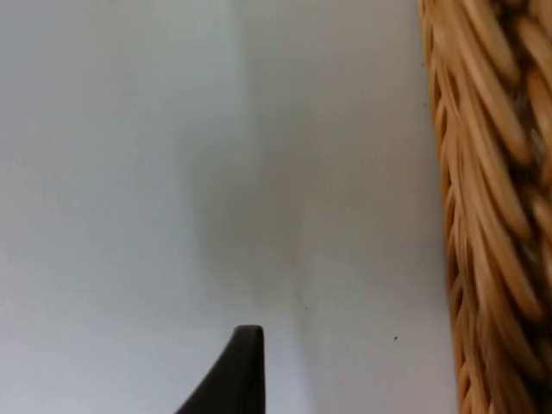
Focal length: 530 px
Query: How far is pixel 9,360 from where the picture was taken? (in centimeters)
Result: 13.6 centimeters
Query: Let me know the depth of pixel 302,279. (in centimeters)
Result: 14.5 centimeters
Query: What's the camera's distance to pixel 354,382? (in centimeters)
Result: 15.2 centimeters
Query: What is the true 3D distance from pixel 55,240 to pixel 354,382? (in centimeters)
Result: 9.0 centimeters
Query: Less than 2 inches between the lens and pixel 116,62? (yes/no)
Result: No
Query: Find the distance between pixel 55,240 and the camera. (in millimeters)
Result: 133 millimeters
